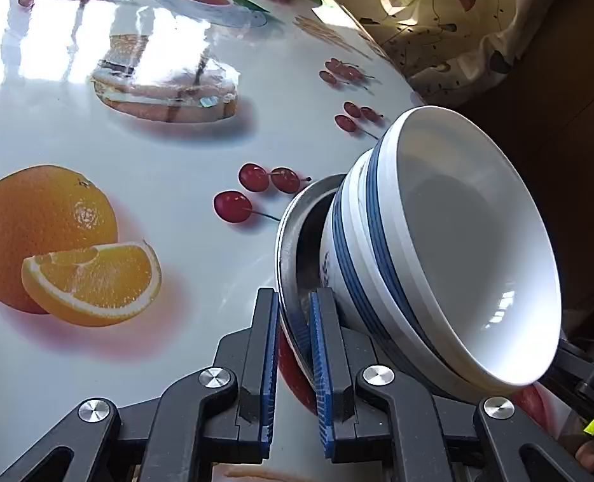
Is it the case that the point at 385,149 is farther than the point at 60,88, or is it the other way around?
the point at 60,88

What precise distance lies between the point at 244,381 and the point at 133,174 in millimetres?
121

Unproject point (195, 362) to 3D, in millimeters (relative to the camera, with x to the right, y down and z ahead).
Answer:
(-38, 46, 140)

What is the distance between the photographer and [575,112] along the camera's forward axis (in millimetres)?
759

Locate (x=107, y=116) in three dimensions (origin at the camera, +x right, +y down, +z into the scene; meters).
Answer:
(-0.094, -0.060, 0.171)

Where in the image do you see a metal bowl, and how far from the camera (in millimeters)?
(294, 245), 139 millimeters

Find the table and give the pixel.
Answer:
(52, 80)

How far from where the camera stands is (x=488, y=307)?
0.521 feet

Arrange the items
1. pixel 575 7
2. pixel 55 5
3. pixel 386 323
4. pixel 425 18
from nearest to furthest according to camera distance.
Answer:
pixel 386 323
pixel 55 5
pixel 425 18
pixel 575 7

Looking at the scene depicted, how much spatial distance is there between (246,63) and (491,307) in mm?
224

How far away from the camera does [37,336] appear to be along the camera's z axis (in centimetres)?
11.0

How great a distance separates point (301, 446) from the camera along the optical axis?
0.471ft

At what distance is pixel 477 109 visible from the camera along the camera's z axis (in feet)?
3.10

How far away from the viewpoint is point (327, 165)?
24.6 cm

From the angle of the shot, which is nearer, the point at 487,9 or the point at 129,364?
the point at 129,364

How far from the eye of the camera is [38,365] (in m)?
0.11

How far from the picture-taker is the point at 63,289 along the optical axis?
124 mm

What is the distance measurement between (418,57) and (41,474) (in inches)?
27.84

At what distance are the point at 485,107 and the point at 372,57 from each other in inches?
27.61
